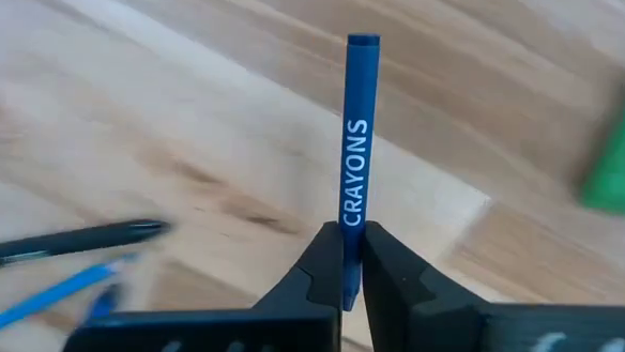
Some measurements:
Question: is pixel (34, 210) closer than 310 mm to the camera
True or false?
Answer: True

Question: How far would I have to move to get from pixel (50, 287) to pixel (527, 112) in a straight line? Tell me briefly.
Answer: The Euclidean distance from pixel (50, 287) to pixel (527, 112) measures 227 mm.

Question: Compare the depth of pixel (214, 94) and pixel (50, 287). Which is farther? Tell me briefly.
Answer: Comparing pixel (50, 287) and pixel (214, 94), the more distant object is pixel (50, 287).

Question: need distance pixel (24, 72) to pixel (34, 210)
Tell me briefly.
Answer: The vector from pixel (24, 72) to pixel (34, 210) has a length of 63 mm.

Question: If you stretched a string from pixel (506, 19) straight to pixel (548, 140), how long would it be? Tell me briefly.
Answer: The segment joining pixel (506, 19) and pixel (548, 140) has a length of 41 mm.

